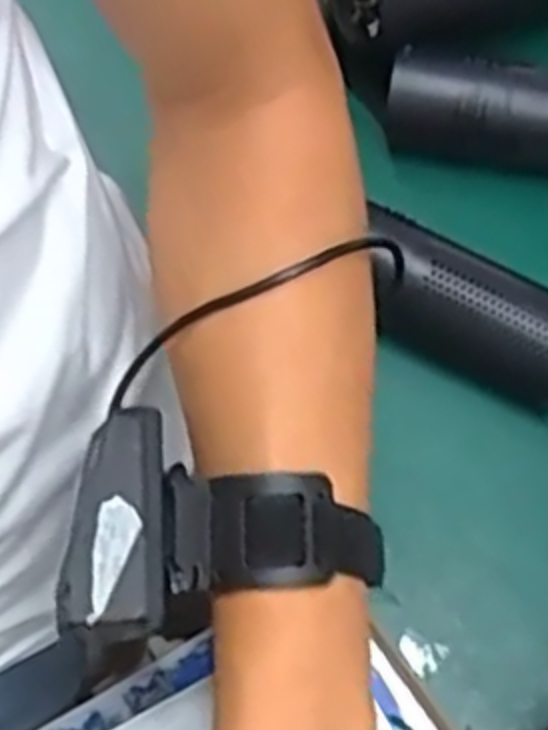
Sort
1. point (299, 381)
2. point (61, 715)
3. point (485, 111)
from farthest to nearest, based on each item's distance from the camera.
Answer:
point (485, 111) → point (61, 715) → point (299, 381)

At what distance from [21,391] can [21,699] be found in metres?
0.219

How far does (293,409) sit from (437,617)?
0.762 feet

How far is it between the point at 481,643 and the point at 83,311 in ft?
0.862

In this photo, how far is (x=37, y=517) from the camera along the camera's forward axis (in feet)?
1.357

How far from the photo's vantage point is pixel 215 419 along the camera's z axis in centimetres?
35.8

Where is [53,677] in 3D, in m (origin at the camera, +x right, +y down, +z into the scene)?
(-0.101, 0.144, 0.523)

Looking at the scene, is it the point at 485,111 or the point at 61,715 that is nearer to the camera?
the point at 61,715

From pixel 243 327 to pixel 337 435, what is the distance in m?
0.045

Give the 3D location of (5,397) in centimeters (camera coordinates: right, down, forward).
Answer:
(-8.4, 1.0, 36.2)

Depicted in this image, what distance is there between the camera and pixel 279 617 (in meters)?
0.335

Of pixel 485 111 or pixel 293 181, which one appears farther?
pixel 485 111

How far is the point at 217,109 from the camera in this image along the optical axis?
0.347m

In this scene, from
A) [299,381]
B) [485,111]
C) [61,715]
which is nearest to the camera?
[299,381]

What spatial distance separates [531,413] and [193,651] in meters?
0.211

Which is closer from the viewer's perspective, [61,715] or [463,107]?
[61,715]

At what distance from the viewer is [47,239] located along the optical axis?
376 millimetres

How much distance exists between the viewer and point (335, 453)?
1.139ft

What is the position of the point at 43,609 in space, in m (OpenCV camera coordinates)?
(-0.092, 0.098, 0.455)

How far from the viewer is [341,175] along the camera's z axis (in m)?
0.366

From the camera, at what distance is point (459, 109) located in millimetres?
612

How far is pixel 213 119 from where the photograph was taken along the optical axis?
0.348 m

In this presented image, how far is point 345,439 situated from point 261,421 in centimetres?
2.7
